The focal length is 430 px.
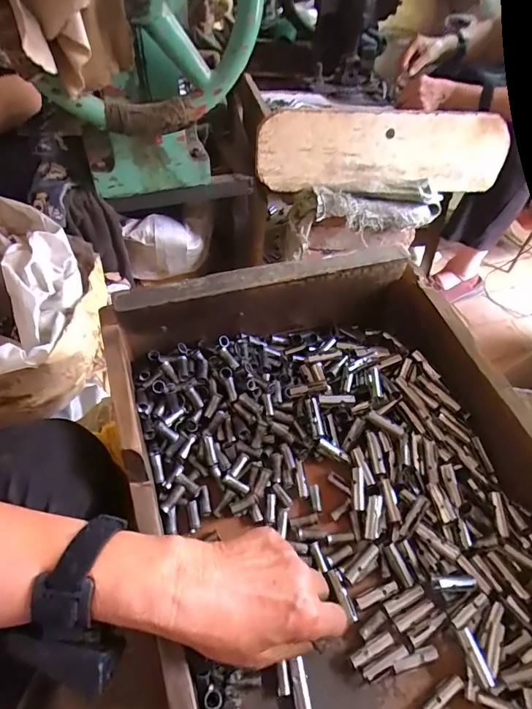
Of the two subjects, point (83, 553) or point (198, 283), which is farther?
point (198, 283)

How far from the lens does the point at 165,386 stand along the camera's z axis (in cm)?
40.4

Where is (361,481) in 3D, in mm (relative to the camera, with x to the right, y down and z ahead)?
(86, 115, 393)

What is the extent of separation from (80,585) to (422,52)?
1.439 m

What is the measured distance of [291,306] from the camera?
48.6cm

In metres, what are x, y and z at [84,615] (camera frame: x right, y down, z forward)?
(-0.112, 0.161, 0.268)

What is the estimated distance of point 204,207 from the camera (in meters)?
1.013

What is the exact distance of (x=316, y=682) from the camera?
32.9cm

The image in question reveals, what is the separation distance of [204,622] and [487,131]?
1.023 m

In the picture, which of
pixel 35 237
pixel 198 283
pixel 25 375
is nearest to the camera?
pixel 198 283

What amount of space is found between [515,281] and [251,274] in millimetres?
1305

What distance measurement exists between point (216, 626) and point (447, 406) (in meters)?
0.284

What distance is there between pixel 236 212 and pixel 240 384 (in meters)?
0.655

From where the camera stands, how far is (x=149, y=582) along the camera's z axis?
268 millimetres

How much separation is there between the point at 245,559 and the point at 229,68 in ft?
2.437

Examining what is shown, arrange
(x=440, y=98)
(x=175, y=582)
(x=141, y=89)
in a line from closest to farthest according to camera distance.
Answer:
(x=175, y=582), (x=141, y=89), (x=440, y=98)

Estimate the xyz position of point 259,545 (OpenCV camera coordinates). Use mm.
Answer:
(-4, 137, 311)

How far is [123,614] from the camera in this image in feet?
0.866

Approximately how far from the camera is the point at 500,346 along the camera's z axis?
121.7 cm

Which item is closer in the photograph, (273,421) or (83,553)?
(83,553)

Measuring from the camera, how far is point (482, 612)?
349mm

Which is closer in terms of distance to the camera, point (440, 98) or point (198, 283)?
point (198, 283)

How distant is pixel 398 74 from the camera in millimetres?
1216
